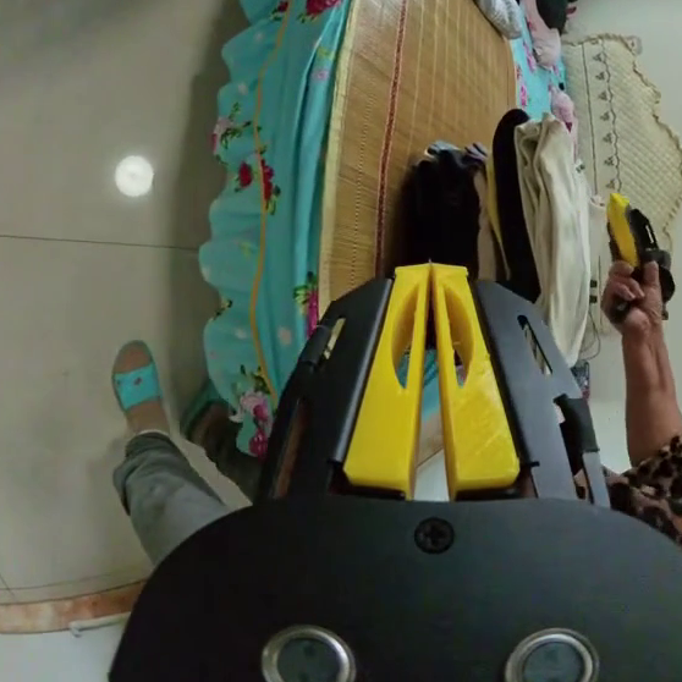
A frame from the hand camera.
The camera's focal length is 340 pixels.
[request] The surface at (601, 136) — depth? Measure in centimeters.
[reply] About 173.6 centimeters
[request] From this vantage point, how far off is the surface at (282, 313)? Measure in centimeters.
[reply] About 58.2 centimeters
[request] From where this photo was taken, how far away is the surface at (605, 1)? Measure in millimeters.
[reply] About 1436 millimeters
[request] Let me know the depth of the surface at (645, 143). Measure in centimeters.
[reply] About 153.8 centimeters
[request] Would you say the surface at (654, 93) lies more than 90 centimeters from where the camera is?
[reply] Yes
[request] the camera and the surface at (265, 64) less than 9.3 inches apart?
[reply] No
